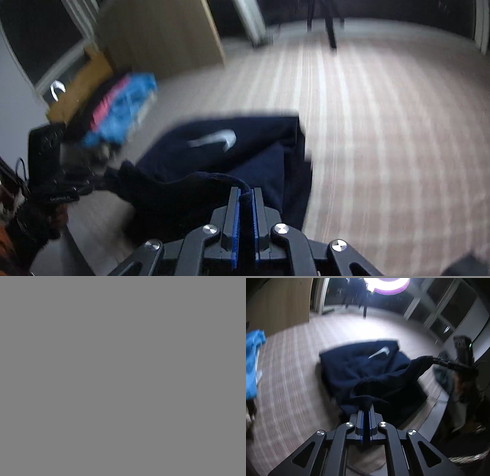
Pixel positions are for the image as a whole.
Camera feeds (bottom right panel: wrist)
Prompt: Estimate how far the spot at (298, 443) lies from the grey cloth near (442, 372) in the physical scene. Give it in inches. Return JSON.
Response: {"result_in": 22}

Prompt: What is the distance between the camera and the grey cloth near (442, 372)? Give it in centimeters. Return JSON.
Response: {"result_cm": 33}

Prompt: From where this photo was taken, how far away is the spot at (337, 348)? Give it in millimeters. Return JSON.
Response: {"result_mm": 203}

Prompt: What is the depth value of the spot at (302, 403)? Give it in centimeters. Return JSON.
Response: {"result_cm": 15}

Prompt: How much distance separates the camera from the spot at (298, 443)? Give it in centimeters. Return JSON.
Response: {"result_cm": 11}

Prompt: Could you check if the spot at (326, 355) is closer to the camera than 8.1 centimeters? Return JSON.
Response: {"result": false}

